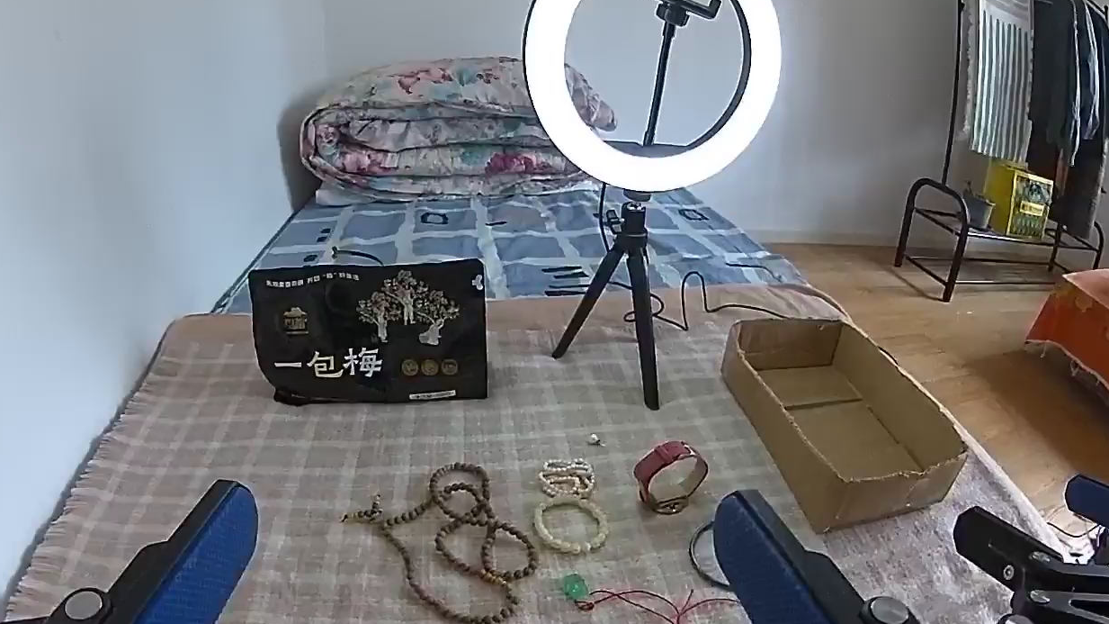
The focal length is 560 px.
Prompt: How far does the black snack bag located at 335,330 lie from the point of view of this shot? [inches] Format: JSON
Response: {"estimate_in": 21.0}

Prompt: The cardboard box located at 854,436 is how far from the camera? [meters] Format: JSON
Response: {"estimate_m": 0.460}

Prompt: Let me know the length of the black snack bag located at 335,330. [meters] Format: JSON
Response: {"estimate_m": 0.233}

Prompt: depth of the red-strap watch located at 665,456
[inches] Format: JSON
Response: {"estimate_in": 15.9}

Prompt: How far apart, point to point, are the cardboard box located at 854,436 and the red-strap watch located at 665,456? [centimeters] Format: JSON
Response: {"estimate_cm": 24.3}

